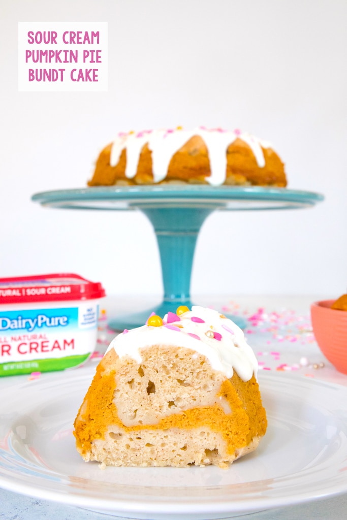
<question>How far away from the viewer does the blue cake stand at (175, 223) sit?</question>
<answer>102.4 centimeters or so.</answer>
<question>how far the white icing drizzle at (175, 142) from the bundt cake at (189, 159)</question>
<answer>Around 2.5 centimeters.</answer>
